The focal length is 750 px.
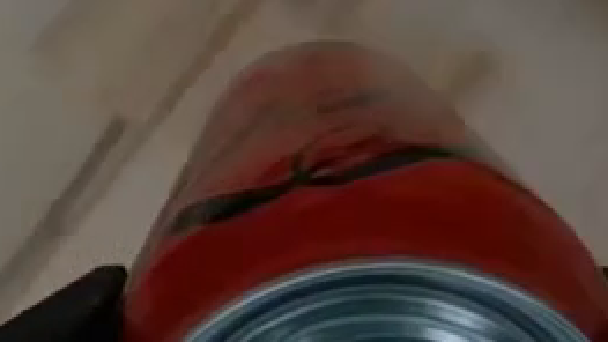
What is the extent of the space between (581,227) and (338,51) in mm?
101

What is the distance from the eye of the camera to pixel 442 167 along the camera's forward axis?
85 millimetres

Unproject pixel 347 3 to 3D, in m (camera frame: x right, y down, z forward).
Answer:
(0.012, -0.045, 0.200)

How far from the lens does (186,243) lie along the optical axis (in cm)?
8.3

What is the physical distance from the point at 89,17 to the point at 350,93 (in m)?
0.10

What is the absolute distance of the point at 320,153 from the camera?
9.0 cm

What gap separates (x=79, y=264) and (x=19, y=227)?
2.0 cm

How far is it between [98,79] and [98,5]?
19 mm

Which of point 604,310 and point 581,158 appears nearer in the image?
point 604,310

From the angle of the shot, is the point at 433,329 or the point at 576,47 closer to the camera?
the point at 433,329

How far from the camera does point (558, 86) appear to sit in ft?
0.70

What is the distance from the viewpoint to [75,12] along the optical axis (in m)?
0.19

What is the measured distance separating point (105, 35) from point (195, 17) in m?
0.02

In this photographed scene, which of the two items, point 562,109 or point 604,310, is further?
point 562,109

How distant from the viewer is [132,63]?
19.9 centimetres

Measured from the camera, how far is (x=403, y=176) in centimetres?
8.2

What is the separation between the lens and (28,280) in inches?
8.41

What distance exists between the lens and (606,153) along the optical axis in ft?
0.72

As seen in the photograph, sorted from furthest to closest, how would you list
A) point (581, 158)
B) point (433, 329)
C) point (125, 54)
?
point (581, 158)
point (125, 54)
point (433, 329)

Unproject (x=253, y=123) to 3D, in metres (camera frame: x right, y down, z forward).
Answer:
(-0.008, -0.007, 0.117)

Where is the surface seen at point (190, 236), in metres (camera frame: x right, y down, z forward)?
(-0.013, 0.007, 0.084)

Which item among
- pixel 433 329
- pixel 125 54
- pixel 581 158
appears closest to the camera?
pixel 433 329

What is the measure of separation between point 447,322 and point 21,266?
0.17 metres
